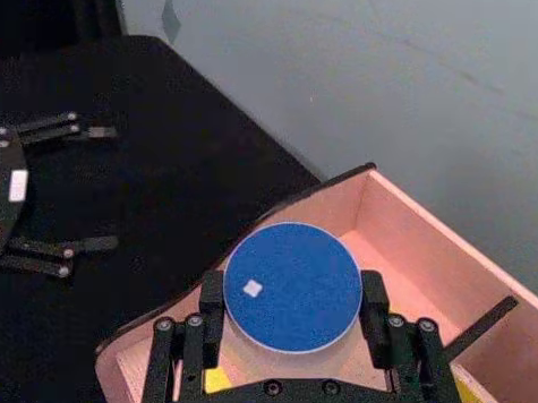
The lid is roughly five centimetres across.
